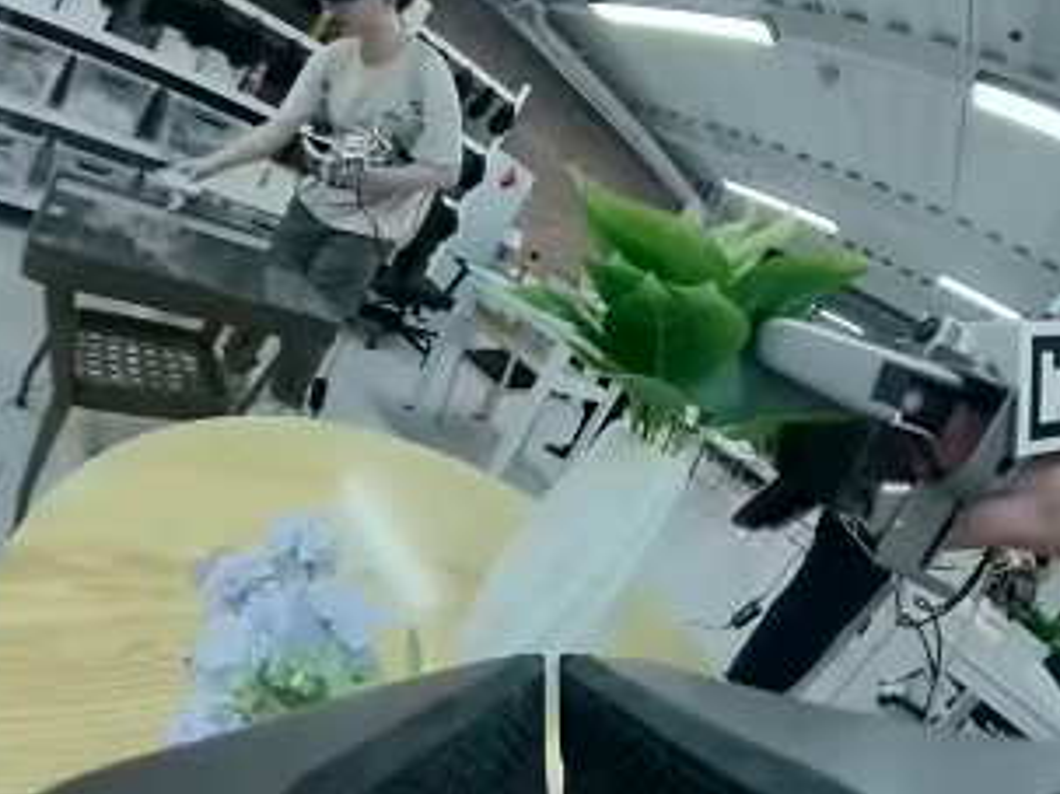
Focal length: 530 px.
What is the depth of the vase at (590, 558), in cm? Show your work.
True size ≈ 6.2 cm
Opposite edges: (526, 528), (634, 579)
Size in the image = √((634 - 526)² + (579 - 528)²) = 119 px
Depth = focal length × true size / size in the image = 530 × 6.2 / 119 = 27.6 cm
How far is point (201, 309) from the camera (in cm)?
87.9
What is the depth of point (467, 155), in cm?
342.1
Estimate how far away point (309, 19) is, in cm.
235.0
